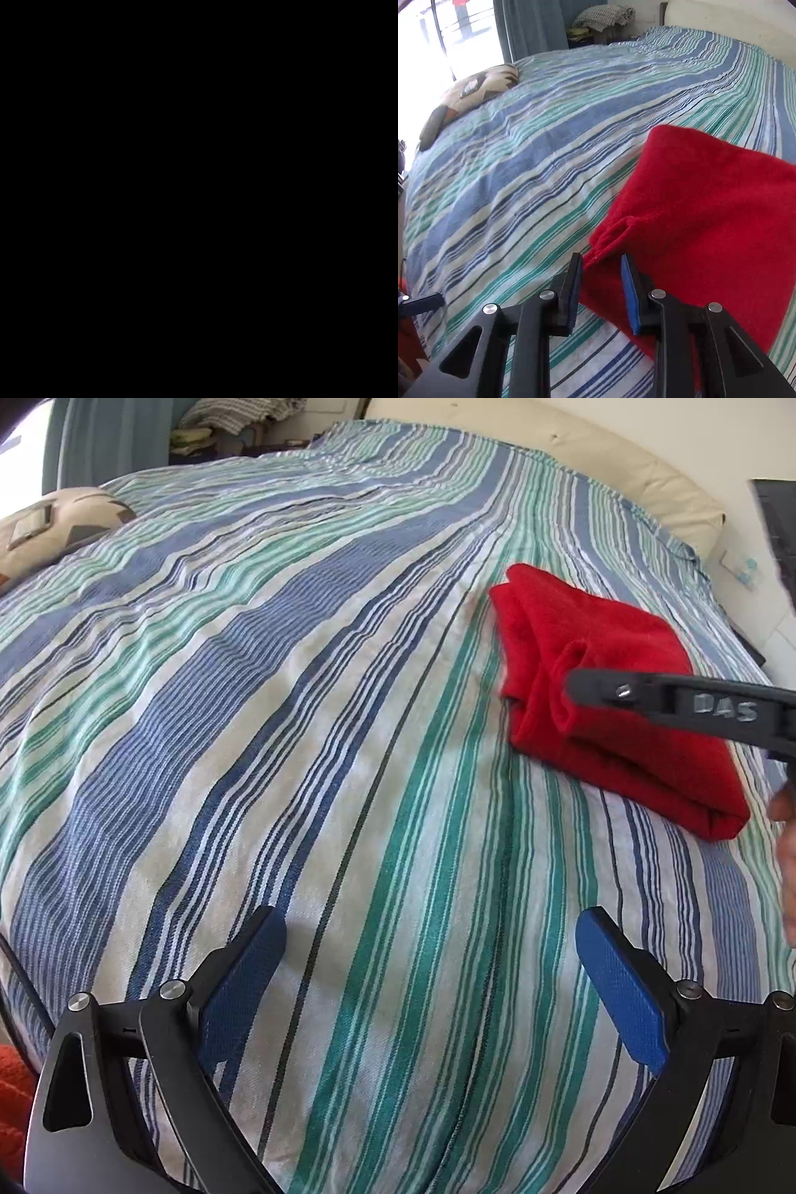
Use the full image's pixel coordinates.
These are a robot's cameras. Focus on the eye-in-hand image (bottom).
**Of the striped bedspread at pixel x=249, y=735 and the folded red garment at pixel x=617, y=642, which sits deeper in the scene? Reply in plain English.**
My answer is the folded red garment.

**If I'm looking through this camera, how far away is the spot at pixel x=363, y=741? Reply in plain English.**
Looks like 16.8 centimeters.

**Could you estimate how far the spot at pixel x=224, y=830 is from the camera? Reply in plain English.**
13.0 centimeters, roughly.

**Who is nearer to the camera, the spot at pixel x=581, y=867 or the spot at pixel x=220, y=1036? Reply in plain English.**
The spot at pixel x=220, y=1036, it seems.

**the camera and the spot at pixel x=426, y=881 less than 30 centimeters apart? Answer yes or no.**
Yes

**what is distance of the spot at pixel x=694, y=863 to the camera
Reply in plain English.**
Depth: 16.9 centimeters.

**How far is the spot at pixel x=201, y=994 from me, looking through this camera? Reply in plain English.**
About 6.7 centimeters from the camera.

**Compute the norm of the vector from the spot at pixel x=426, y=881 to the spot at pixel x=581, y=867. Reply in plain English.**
Straight line: 7.5 centimeters.

